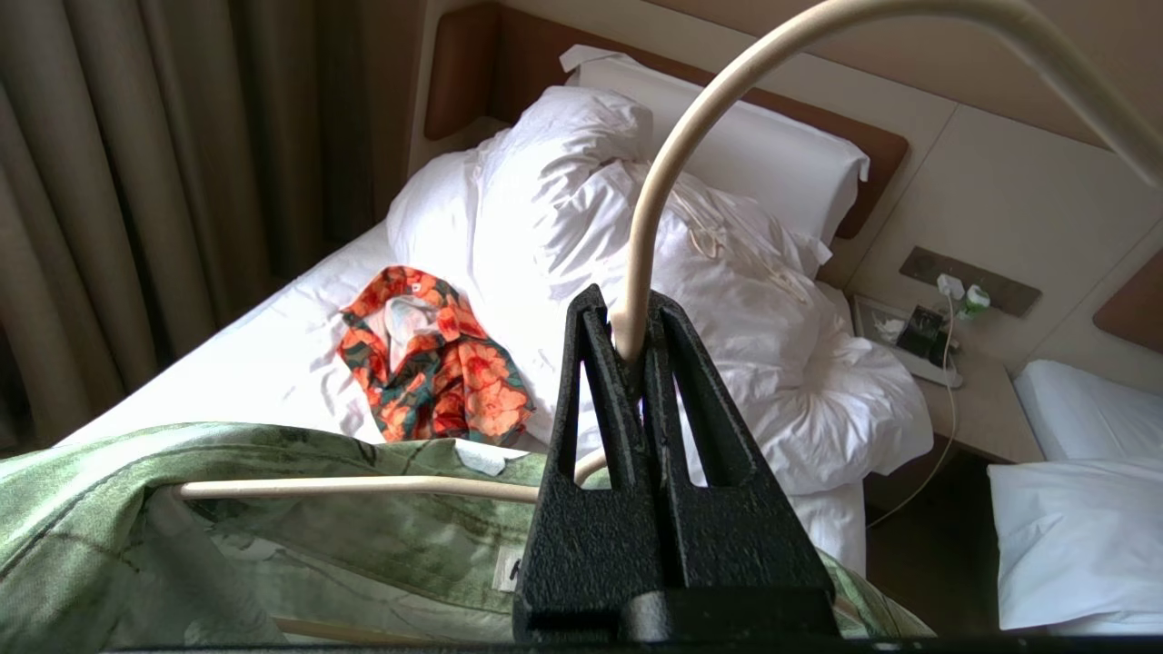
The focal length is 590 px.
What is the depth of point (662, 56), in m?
1.39
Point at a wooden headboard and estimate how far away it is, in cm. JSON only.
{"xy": [498, 51], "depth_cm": 153.9}
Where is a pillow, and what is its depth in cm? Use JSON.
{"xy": [1076, 507], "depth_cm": 117.3}
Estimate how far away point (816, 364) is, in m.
1.13
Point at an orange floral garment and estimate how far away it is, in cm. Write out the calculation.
Location: (450, 396)
Edges: (368, 398), (486, 334)
Apparent size = sqrt((486 - 368)**2 + (398 - 334)**2) = 134 px
True size ~ 22.4 cm
Distance from the camera = focal length * true size / apparent size = 590 * 22.4 / 134 = 98.6 cm
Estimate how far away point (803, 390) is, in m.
1.05
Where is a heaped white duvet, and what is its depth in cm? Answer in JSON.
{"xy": [825, 393], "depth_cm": 108.4}
